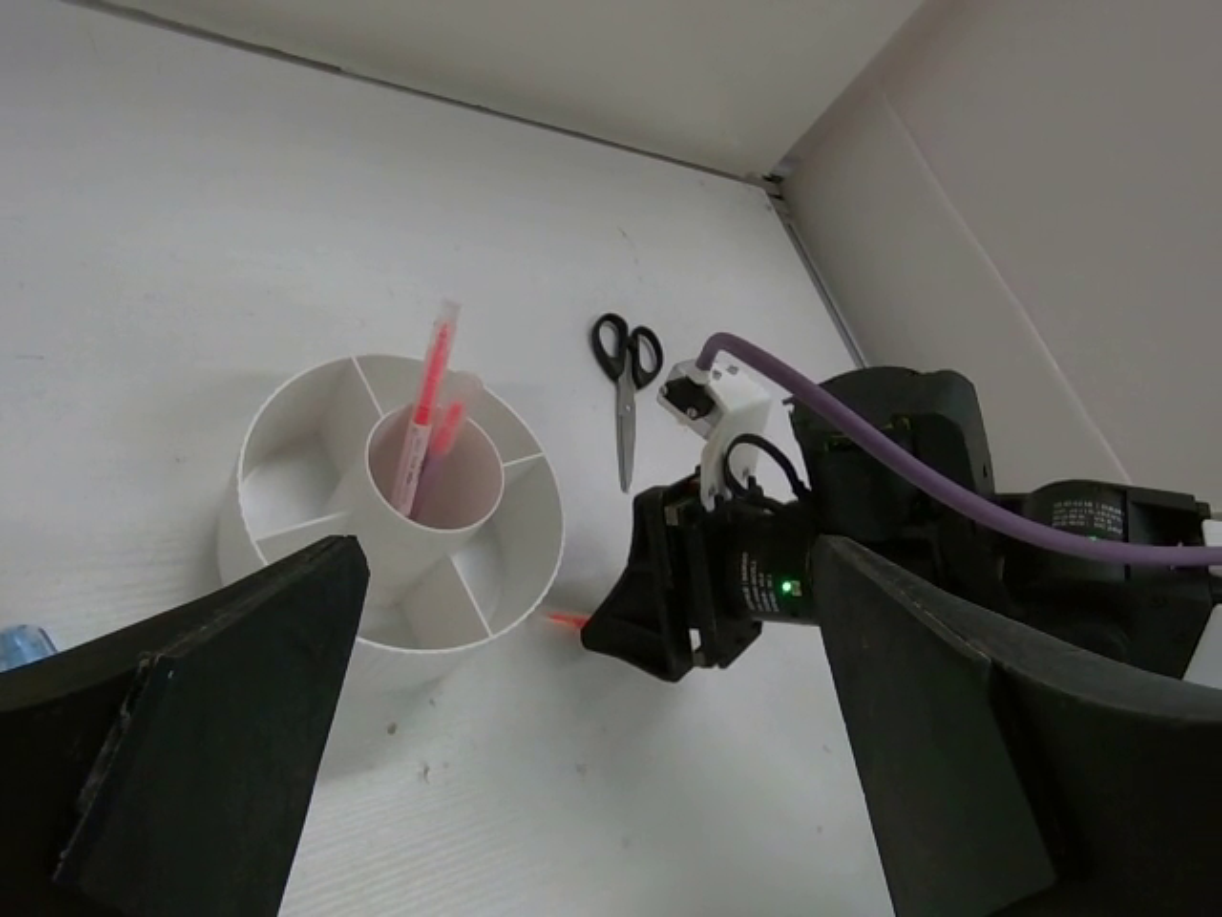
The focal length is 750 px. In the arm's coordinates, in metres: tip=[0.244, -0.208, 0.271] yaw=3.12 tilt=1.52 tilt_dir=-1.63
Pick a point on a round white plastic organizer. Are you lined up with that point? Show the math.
Round white plastic organizer: pixel (455, 587)
Where the gripper would land if lowered vertically: (300, 798)
Offset right in the picture ≈ 0.029 m
Offset up in the picture ≈ 0.073 m
Picture right, in the arm's axes = (cos(yaw), sin(yaw)) = (cos(3.12), sin(3.12)) = (-1.000, 0.022)
Picture up, in the arm's axes = (-sin(yaw), cos(yaw)) = (-0.022, -1.000)
Move = offset right × picture right + offset up × picture up = 0.029 × (-1.000, 0.022) + 0.073 × (-0.022, -1.000) = (-0.031, -0.072) m
New position = tip + move = (0.244, -0.208) + (-0.031, -0.072) = (0.213, -0.280) m
Length of the move = √((-0.031)² + (-0.072)²) = 0.078 m
Lined up (within 0.02 m)? 0.078 ≥ 0.02, so no
